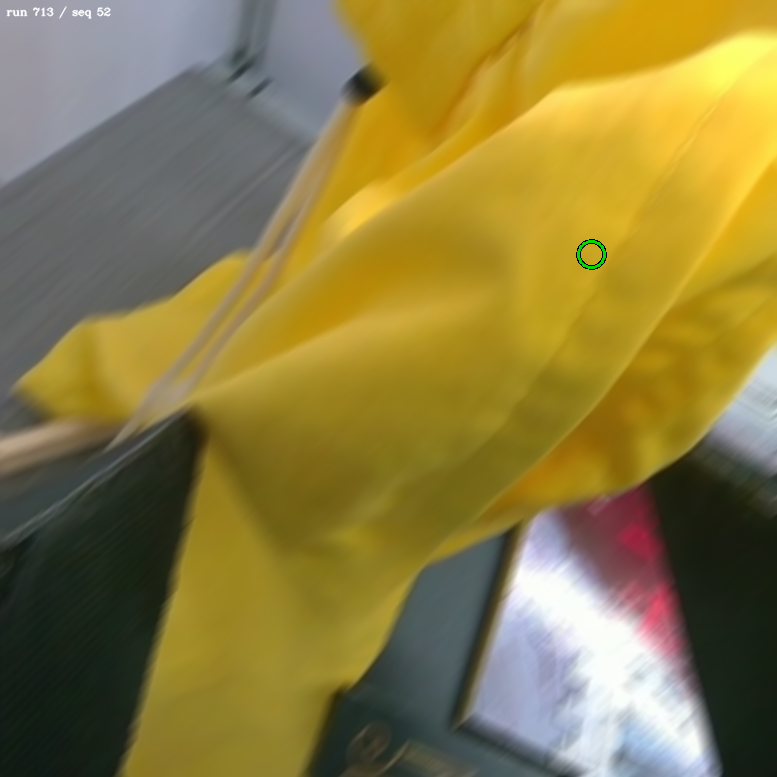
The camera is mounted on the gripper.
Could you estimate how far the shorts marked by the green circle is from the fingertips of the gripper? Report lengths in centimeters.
6.8
